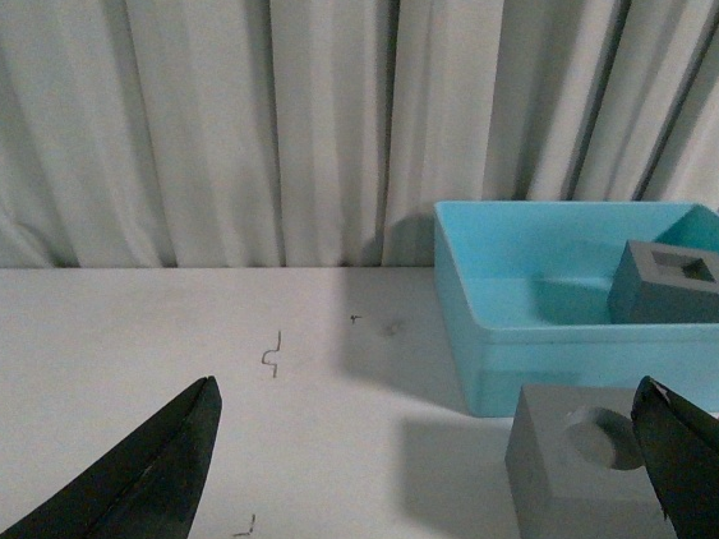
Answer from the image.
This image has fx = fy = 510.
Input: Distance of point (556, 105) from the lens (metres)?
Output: About 0.529 m
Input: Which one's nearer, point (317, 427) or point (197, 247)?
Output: Point (317, 427)
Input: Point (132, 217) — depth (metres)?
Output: About 0.609 m
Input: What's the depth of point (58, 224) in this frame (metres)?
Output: About 0.613 m
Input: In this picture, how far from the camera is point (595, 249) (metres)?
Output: About 0.606 m
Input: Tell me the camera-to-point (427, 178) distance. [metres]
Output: About 0.570 m
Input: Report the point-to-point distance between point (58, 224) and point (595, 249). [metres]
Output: About 0.645 m
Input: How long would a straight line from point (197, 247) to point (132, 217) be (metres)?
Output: About 0.081 m
